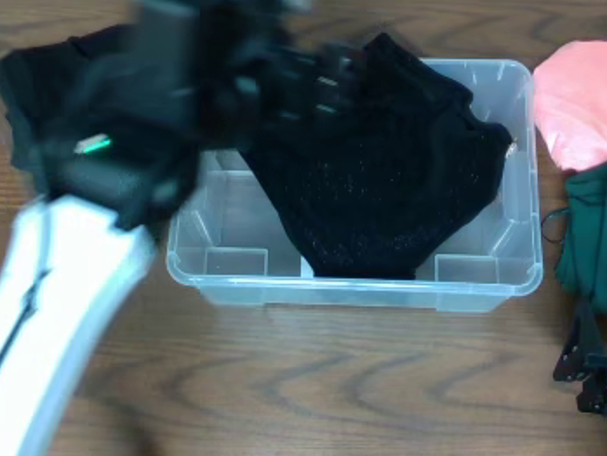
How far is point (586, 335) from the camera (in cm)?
71.2
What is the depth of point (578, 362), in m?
0.699
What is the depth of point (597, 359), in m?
0.692
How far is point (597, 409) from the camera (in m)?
0.732
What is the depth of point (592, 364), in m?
0.699
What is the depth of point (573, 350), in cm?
75.0
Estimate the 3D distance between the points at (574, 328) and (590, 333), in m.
0.041
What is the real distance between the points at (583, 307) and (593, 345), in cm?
5.6
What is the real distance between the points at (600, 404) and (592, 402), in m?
0.009
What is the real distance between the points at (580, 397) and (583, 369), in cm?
3.8
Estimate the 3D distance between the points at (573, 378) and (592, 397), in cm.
2.5
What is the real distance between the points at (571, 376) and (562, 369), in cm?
1.1
